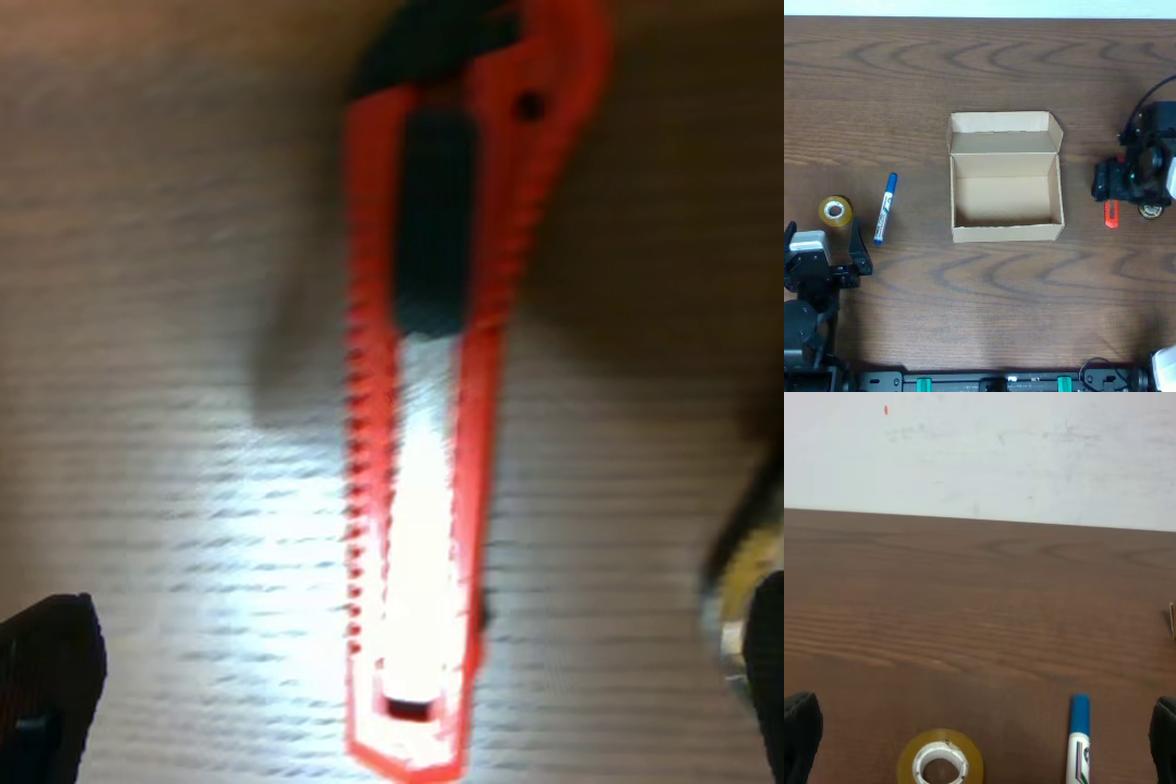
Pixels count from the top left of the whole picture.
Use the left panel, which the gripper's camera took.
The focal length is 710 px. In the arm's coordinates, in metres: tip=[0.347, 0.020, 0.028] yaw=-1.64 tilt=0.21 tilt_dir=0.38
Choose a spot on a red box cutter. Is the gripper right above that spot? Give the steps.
Red box cutter: at (439, 393)
Where the gripper would land: (416, 533)
Error right in the picture ~ 0.004 m
Error up in the picture ~ 0.026 m
Picture right, in the arm's axes = (cos(yaw), sin(yaw)) = (cos(-1.64), sin(-1.64)) = (-0.069, -0.998)
Picture up, in the arm's axes = (-sin(yaw), cos(yaw)) = (0.998, -0.069)
Move = error right * picture right + error up * picture up = 0.004 * (-0.069, -0.998) + 0.026 * (0.998, -0.069) = (0.026, -0.006) m
Target = tip + move = (0.347, 0.020) + (0.026, -0.006) = (0.373, 0.014) m
Distance to move = sqrt(0.026**2 + (-0.006)**2) = 0.027 m
Lined up (within 0.02 m)? 0.027 >= 0.02, so no
